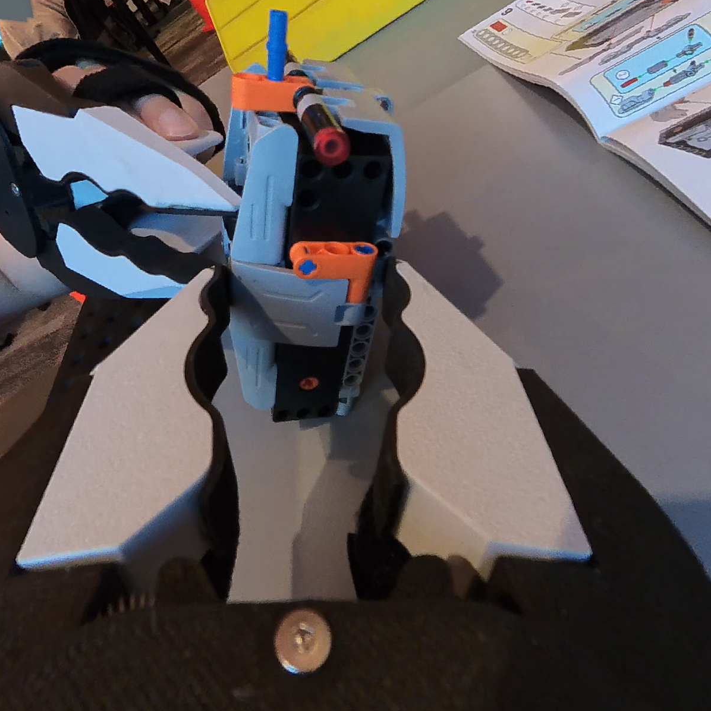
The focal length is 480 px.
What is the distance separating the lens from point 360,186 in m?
0.122

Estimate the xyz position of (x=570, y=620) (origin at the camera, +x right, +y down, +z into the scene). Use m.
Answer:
(0.024, 0.030, 0.062)

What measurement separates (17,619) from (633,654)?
0.228ft

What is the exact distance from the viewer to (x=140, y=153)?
0.442 feet

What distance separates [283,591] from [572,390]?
0.371 feet

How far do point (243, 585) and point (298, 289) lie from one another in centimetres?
10.8

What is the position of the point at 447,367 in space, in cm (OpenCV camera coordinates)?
(1.7, 0.1, 9.6)

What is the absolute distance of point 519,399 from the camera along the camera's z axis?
90 millimetres

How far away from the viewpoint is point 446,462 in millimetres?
78

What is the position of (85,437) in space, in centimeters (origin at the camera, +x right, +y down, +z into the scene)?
(-4.5, 1.3, 7.6)

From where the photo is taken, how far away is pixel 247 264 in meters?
0.127

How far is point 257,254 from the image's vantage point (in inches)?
5.00

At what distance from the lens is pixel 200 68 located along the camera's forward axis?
141.61 inches

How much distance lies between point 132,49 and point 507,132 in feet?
14.073

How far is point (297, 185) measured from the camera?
0.117m

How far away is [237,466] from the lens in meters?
0.202
